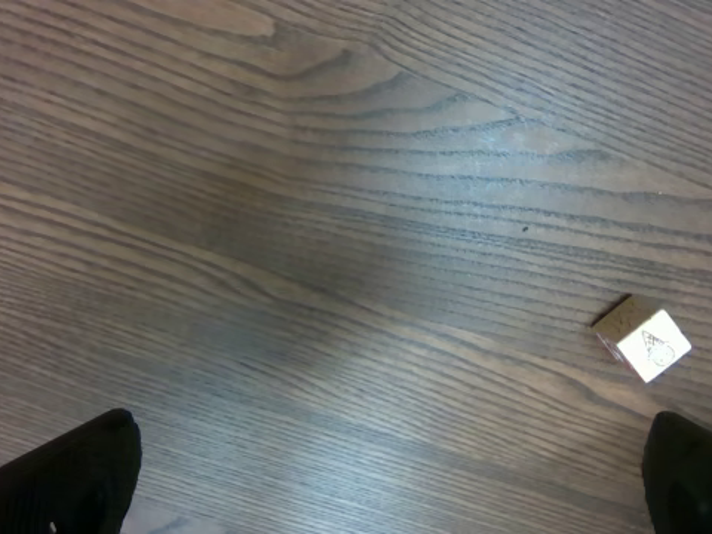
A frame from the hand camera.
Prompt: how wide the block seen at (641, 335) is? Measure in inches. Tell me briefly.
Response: To fit around the block seen at (641, 335), the fingers should spread 1.3 inches.

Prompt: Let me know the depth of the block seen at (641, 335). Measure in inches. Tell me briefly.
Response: The camera is separated from the block seen at (641, 335) by 9.7 inches.

